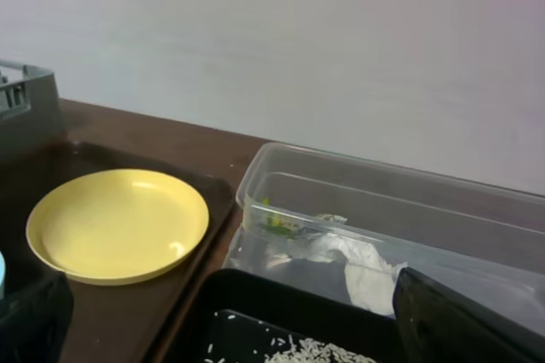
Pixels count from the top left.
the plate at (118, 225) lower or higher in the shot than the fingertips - Higher
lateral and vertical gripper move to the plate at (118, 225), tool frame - Left 12 centimeters, then down 13 centimeters
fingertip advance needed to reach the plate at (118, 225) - 24 centimeters
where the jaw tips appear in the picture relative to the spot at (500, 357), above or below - Above
